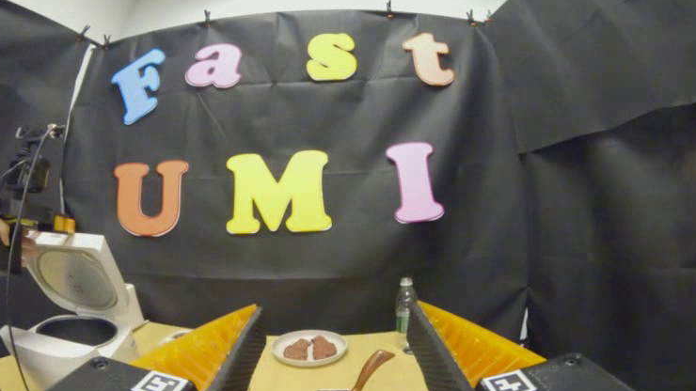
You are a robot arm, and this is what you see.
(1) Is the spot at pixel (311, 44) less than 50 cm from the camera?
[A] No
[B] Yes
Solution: A
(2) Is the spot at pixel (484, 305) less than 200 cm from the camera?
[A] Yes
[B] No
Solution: A
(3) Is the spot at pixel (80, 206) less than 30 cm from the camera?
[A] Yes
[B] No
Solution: B
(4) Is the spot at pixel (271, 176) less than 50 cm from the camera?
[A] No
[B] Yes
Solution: A
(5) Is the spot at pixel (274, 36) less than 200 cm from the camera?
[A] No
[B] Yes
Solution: B
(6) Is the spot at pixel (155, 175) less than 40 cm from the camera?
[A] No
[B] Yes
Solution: A
